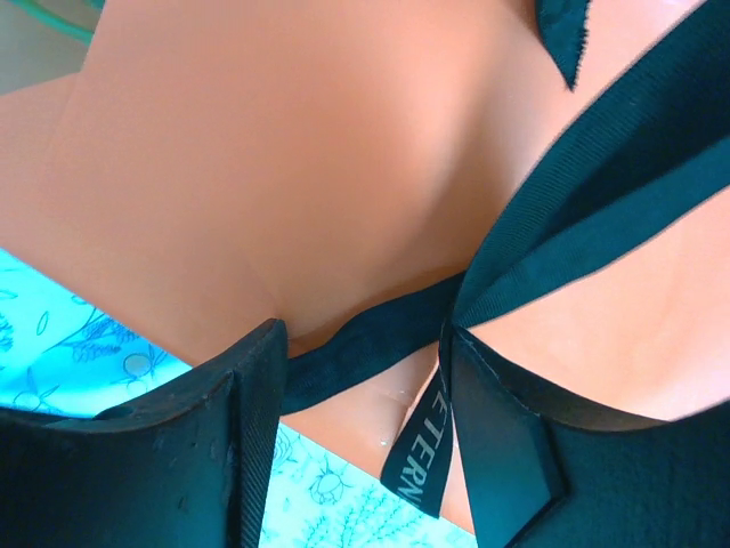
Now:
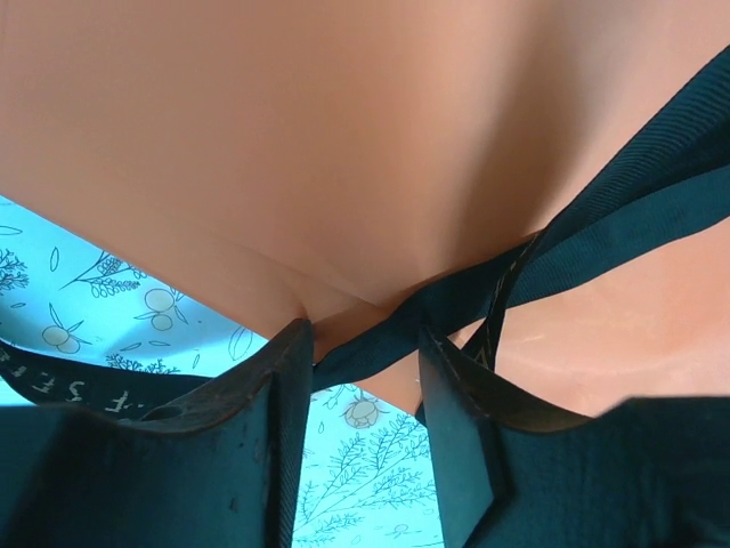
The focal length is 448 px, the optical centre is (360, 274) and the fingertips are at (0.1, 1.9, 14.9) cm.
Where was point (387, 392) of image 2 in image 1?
[349, 452]
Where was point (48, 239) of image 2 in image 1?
[41, 302]
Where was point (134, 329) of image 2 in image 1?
[107, 395]
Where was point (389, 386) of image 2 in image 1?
[351, 446]
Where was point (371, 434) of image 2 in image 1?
[336, 512]
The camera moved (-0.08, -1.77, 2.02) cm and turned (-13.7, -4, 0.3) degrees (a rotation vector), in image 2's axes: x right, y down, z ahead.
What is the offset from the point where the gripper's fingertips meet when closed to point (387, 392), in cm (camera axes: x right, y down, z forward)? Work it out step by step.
Match in image 1: (349, 452)
Lens distortion: small
Without the rotation = (349, 452) rotated by (13.7, 4, -0.3) degrees = (381, 337)
Shift in y = 337 - 392 = -55 px
Pixels from centre = 337 - 274 = 63 px
Depth = (focal length * move down - pixels from centre * move ahead) / shift = (448 * (-1.77) - 63 * 2.02) / (-55) = (-792.96 - 127.26) / (-55) = -920.22 / (-55) = 16.7 cm
Right of the camera = (x - centre x) * depth / focal length = (387 - 360) * 16.7 / 448 = 1.0 cm
Down from the camera = (y - centre y) * depth / focal length = (392 - 274) * 16.7 / 448 = 4.4 cm
From the fingertips = (right, down, depth) - fingertips = (1.0, 4.4, 16.7) - (0.1, 1.9, 14.9) = (0.9, 2.5, 1.8) cm
Between the fingers? no
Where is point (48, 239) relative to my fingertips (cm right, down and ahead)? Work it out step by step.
Match in image 1: (41, 302)
Lens distortion: small
Without the rotation = (41, 302) rotated by (13.7, 4, -0.3) degrees = (82, 197)
Shift in y = 197 - 239 = -42 px
Pixels from centre = 197 - 274 = -77 px
Depth = (focal length * move down - pixels from centre * move ahead) / shift = (448 * (-1.77) - (-77) * 2.02) / (-42) = (-792.96 - (-155.54)) / (-42) = -637.42 / (-42) = 15.2 cm
Right of the camera = (x - centre x) * depth / focal length = (48 - 360) * 15.2 / 448 = -10.6 cm
Down from the camera = (y - centre y) * depth / focal length = (239 - 274) * 15.2 / 448 = -1.2 cm
From the fingertips = (right, down, depth) - fingertips = (-10.6, -1.2, 15.2) - (0.1, 1.9, 14.9) = (-10.7, -3.1, 0.3) cm
Between the fingers? no
